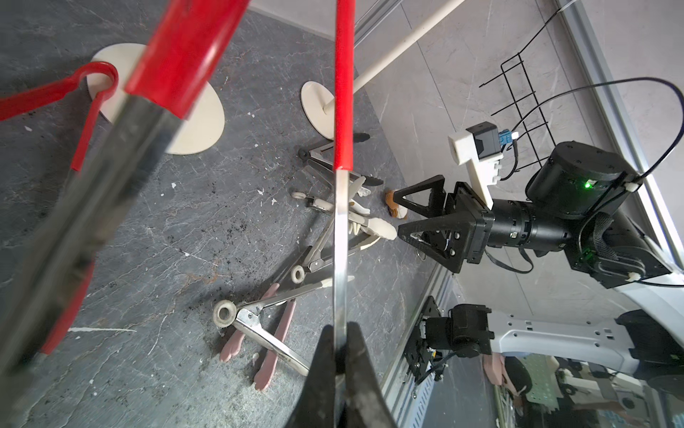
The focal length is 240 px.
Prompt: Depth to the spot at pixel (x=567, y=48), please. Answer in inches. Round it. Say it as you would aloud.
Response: Twenty-one inches

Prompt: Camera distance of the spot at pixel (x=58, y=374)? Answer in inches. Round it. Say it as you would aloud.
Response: Seven inches

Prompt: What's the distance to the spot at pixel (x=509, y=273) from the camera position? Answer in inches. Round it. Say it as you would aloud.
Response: Twenty-nine inches

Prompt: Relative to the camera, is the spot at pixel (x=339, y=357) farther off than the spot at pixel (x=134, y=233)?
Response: No

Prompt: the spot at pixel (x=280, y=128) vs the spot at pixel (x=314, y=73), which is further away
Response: The spot at pixel (x=314, y=73)

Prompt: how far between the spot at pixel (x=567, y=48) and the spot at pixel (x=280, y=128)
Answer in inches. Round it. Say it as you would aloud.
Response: Twenty-six inches

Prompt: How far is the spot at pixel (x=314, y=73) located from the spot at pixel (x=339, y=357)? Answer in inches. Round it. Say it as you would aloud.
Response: Twenty-four inches

